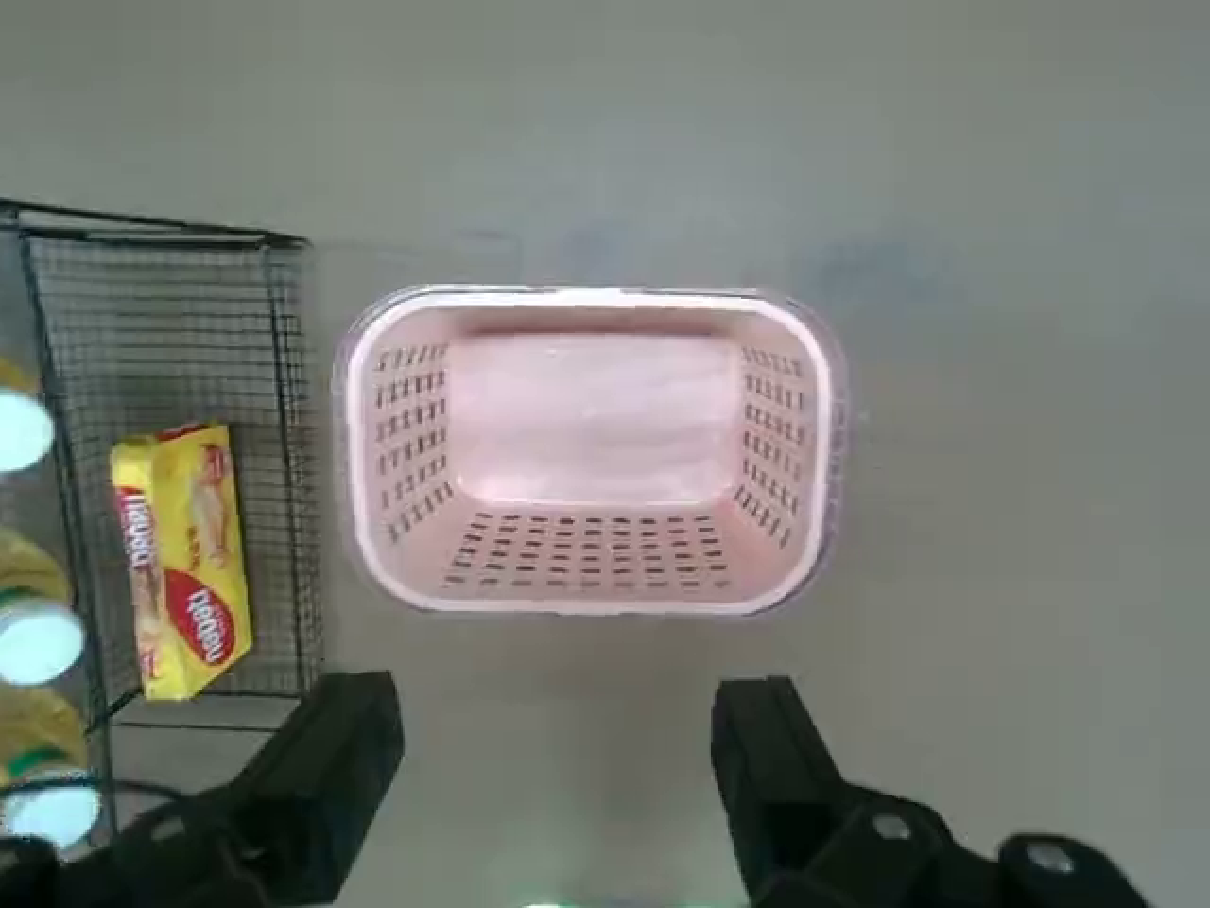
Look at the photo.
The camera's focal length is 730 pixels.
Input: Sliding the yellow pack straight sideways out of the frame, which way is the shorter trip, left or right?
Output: Left
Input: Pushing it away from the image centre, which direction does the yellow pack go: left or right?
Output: Left
